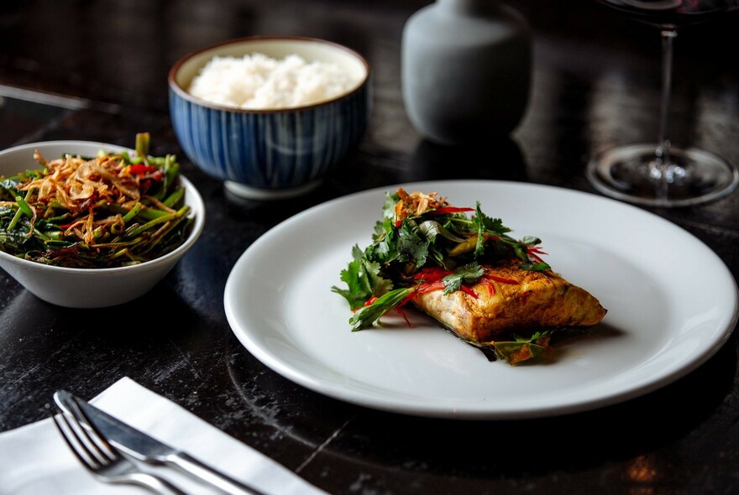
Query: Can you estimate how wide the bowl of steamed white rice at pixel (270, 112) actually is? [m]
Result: 0.120 metres
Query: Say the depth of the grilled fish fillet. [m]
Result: 0.627 metres
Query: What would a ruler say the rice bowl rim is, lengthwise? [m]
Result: 0.127 metres
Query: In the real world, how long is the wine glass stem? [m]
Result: 0.093 metres
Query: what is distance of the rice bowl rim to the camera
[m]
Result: 0.849 metres
